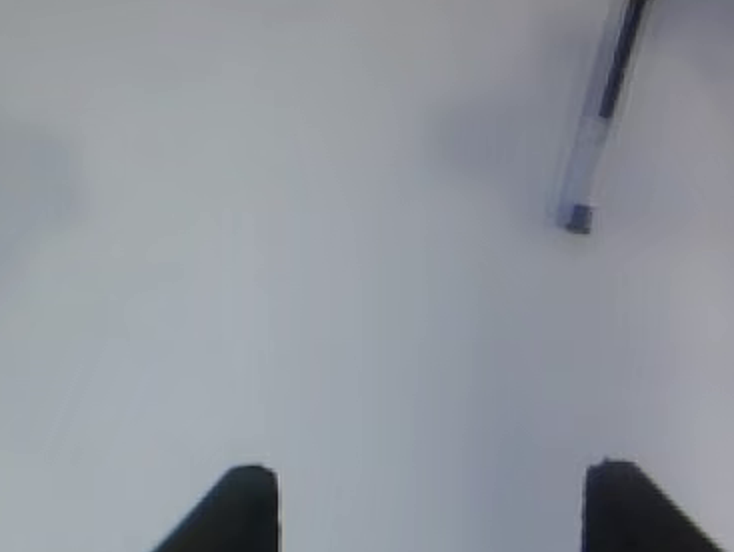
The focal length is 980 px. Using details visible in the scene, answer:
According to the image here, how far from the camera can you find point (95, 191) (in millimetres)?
316

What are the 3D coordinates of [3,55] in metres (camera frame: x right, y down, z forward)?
(-0.114, -0.069, 0.316)

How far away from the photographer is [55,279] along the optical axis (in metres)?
0.314

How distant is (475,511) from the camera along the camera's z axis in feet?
1.045

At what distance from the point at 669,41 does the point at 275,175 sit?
141mm

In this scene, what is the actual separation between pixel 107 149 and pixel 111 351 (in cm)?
6.4

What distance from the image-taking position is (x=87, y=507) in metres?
0.311

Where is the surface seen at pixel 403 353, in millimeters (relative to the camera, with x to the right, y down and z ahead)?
(12, 25, 320)

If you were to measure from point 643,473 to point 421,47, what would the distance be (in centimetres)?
15.9

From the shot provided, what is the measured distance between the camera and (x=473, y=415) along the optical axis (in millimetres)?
320

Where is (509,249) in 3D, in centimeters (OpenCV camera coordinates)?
(4.7, -0.9, 32.4)

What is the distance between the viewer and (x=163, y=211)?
1.040 ft

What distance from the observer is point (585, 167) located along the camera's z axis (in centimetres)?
32.7

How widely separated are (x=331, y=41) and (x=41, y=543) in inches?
7.18

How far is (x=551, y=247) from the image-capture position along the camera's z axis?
1.065 feet

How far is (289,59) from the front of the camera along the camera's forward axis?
322mm

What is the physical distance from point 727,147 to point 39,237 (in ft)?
0.746

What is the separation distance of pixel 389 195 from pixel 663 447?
0.124 metres
